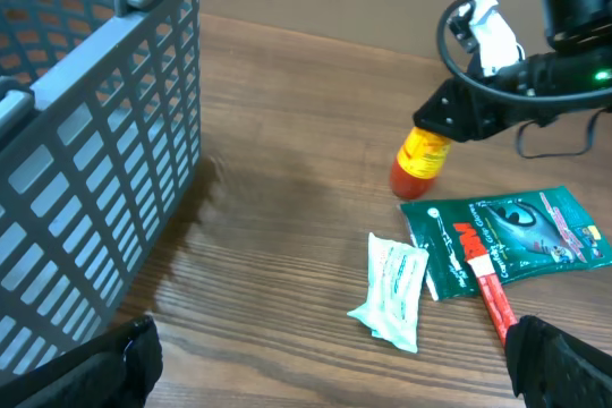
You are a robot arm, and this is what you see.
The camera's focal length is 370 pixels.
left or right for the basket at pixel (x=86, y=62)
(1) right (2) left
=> (2)
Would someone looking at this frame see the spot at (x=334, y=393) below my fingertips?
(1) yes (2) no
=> (1)
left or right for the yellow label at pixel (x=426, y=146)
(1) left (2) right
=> (2)
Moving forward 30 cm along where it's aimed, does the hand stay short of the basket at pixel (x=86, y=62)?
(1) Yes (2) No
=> (2)
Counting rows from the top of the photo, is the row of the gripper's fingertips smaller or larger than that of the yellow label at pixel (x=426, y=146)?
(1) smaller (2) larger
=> (2)
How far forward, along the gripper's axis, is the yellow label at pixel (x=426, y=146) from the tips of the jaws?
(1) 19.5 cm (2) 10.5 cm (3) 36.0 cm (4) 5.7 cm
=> (3)
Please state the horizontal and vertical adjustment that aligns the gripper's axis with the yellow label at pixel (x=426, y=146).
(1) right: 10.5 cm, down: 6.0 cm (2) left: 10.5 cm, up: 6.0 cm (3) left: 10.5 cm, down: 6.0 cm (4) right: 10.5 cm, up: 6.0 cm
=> (1)
